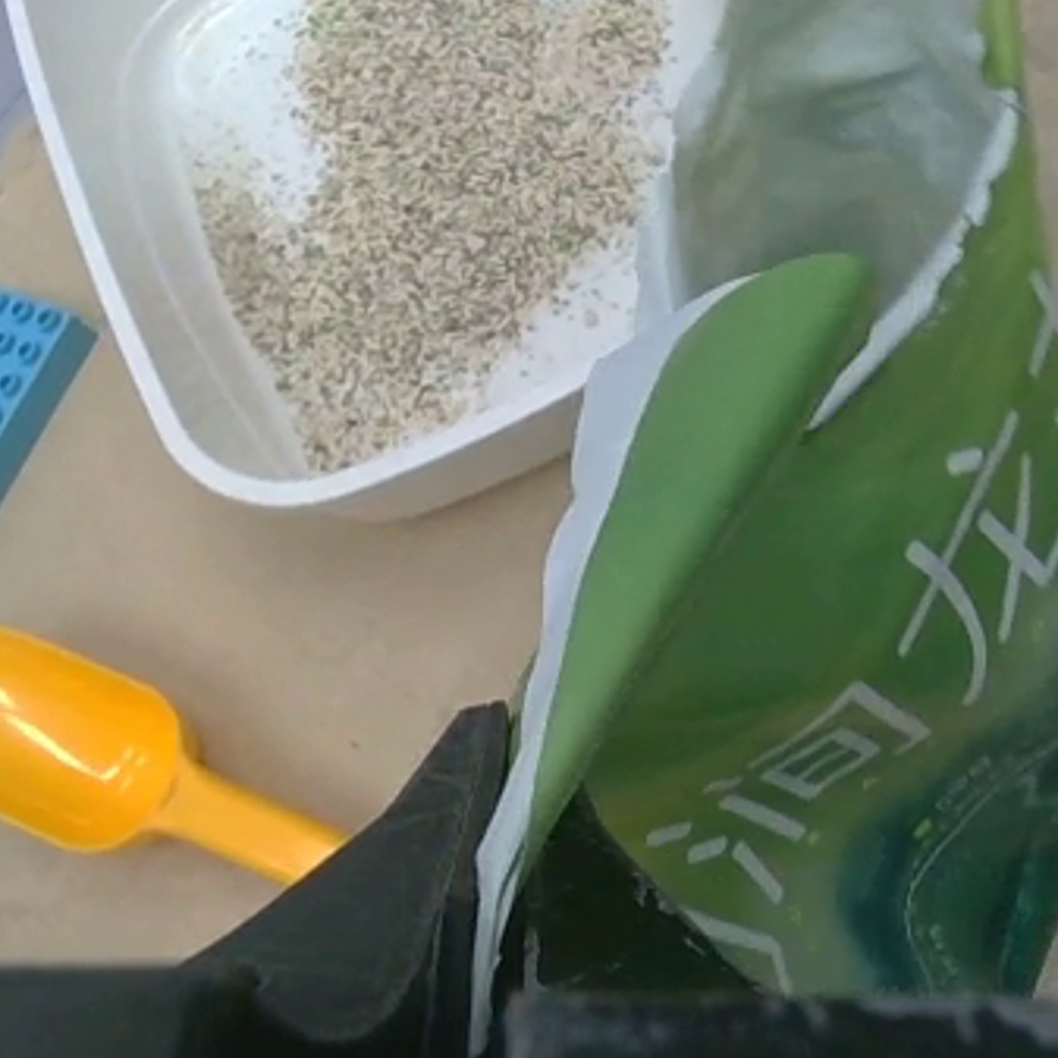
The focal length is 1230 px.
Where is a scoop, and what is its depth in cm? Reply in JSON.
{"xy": [26, 729], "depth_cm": 40.3}
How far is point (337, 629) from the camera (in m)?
0.449
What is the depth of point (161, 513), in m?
0.488
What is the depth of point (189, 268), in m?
0.512
